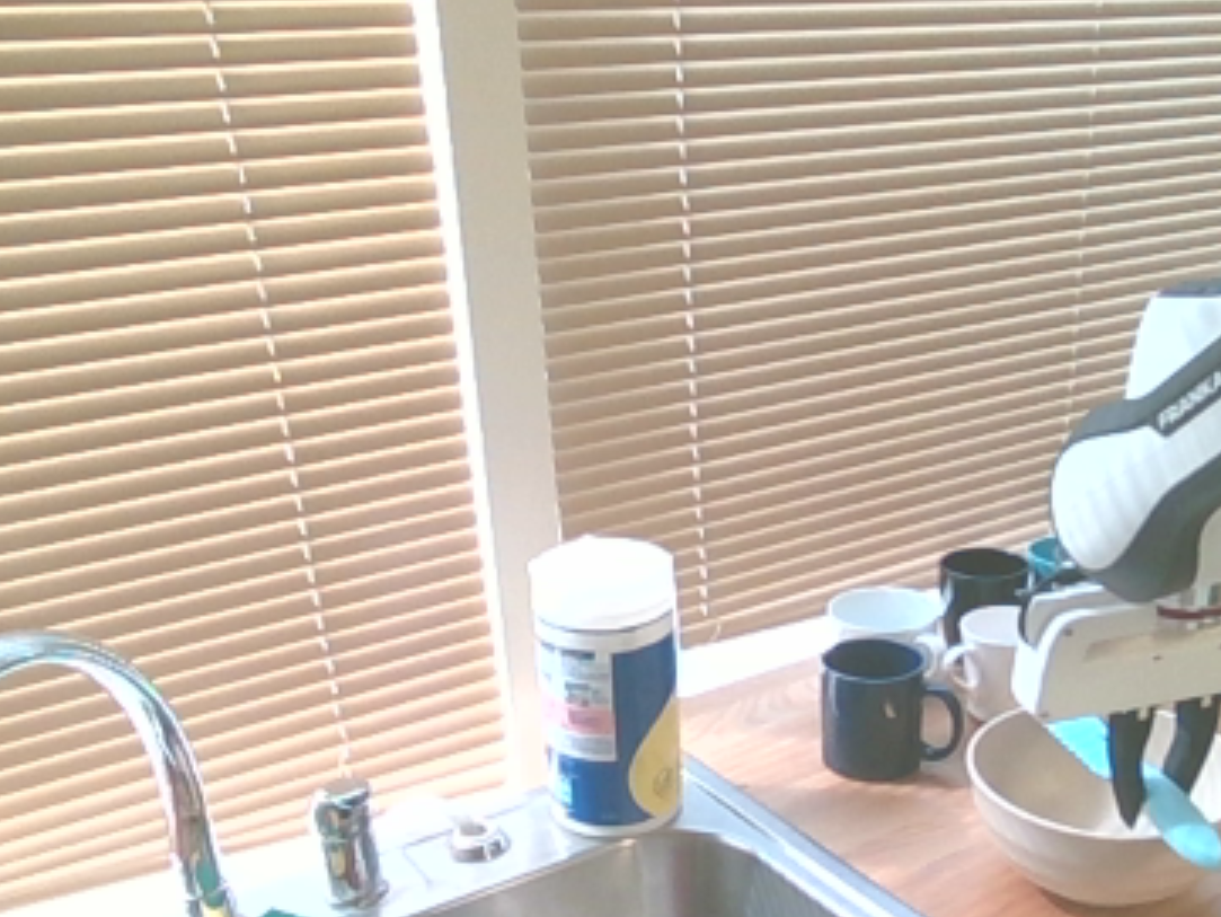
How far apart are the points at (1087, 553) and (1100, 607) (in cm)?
14.2
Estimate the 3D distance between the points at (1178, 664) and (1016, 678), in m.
0.10
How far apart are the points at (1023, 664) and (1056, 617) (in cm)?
3.9
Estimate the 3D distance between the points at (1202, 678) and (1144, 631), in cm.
5.5
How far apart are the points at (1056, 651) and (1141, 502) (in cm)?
18.6
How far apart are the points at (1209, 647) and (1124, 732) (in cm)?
7.2
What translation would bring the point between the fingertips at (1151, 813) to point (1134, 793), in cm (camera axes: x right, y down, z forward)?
-2.0, -1.6, -2.6
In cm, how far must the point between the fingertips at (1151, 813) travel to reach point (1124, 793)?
3.8
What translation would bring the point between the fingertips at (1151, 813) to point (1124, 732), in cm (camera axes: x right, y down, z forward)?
-3.5, -5.7, -5.0
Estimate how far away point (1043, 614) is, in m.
0.79
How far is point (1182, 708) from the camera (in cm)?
84.8
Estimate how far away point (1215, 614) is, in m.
0.78
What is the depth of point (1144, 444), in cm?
60.8
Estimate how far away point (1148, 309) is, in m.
0.72
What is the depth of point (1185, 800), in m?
0.87
